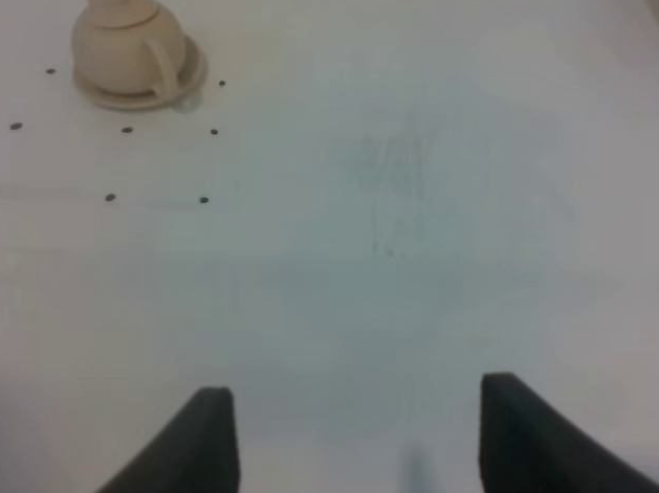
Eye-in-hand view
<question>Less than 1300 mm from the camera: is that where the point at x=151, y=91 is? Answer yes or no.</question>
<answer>yes</answer>
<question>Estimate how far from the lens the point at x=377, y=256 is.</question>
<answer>about 447 mm</answer>
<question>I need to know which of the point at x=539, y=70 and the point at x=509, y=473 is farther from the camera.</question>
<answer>the point at x=539, y=70</answer>
